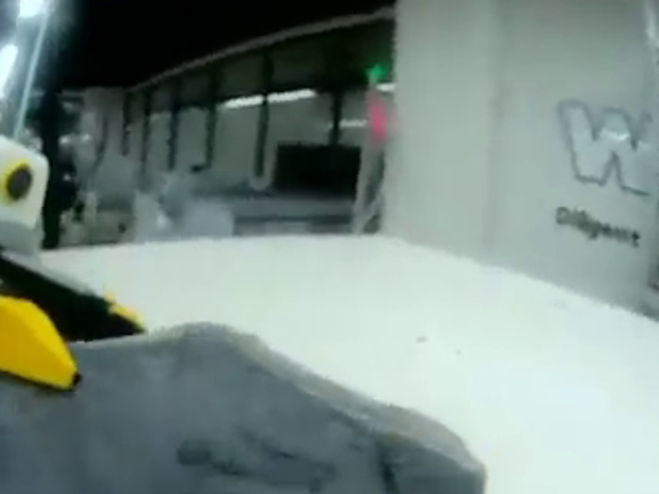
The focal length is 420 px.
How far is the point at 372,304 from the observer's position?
45.6 centimetres

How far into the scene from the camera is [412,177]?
270.0 centimetres

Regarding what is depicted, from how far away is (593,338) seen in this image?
0.460m

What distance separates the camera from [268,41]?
13.821 ft

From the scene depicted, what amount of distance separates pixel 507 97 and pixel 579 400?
2.553m

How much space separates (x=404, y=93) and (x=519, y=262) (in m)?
1.270

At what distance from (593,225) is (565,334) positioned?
2138 millimetres

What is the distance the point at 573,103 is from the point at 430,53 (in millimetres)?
948

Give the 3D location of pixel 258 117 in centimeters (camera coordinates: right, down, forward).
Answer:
(-70.5, -140.3, 439.6)

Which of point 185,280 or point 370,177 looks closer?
point 185,280

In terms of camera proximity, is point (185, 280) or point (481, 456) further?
point (185, 280)

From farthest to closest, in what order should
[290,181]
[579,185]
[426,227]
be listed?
1. [290,181]
2. [426,227]
3. [579,185]

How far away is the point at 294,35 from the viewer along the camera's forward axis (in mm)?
4025

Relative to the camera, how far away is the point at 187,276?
470 mm

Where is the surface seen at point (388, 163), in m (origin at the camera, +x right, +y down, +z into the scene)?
(0.402, -0.553, 2.782)

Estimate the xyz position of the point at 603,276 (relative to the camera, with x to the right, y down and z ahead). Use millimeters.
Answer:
(1620, 86, 2124)

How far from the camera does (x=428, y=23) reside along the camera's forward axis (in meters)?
2.523

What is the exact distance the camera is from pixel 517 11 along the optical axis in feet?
7.482

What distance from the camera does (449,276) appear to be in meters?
0.694

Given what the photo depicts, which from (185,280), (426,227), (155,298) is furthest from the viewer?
(426,227)

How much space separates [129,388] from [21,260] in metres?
0.131

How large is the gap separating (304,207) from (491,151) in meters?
1.202

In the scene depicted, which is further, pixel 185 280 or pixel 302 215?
pixel 302 215
